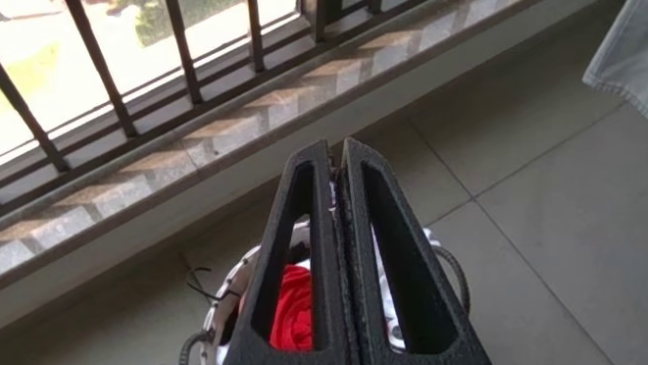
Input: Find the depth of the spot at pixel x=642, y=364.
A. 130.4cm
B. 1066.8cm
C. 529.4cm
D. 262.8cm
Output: A
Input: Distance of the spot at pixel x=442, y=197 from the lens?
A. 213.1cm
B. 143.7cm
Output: B
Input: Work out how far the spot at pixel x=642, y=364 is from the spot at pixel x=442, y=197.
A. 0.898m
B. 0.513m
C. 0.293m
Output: B
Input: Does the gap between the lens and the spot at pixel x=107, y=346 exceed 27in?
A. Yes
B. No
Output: A
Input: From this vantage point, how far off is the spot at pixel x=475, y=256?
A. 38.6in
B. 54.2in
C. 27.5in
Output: B
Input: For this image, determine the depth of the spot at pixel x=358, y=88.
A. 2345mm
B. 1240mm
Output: B
